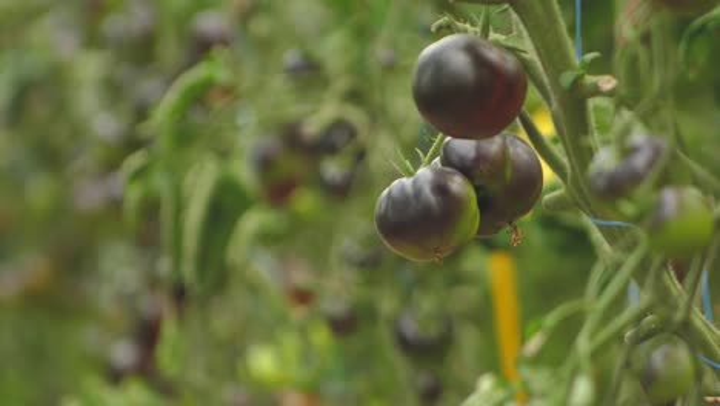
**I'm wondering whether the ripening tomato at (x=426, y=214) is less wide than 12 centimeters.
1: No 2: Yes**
2: Yes

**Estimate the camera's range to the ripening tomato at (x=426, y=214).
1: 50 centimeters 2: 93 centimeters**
2: 93 centimeters

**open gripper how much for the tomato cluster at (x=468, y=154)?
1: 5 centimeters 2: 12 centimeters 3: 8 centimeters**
3: 8 centimeters

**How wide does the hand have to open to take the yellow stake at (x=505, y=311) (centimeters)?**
2 centimeters.

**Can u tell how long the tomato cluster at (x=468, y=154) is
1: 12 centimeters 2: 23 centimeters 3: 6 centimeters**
1: 12 centimeters

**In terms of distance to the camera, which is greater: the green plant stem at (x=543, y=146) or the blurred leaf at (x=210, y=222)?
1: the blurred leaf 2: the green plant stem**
1: the blurred leaf

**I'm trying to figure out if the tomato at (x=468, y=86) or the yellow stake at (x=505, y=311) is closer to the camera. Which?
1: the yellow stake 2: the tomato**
2: the tomato

